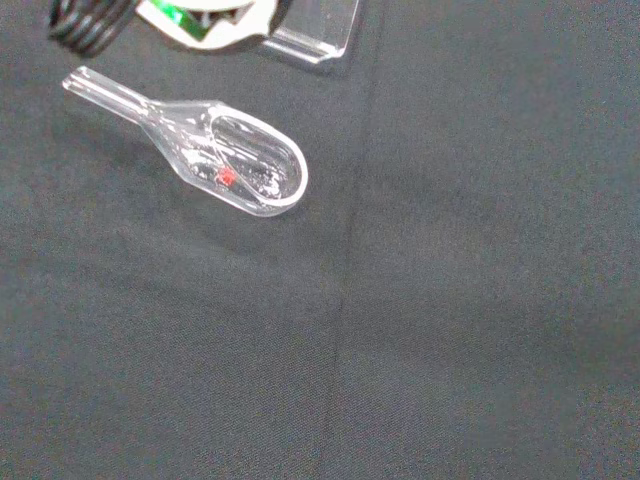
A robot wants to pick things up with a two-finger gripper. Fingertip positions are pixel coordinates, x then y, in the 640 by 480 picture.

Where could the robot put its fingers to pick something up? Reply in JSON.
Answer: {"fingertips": [[197, 210], [256, 105]]}

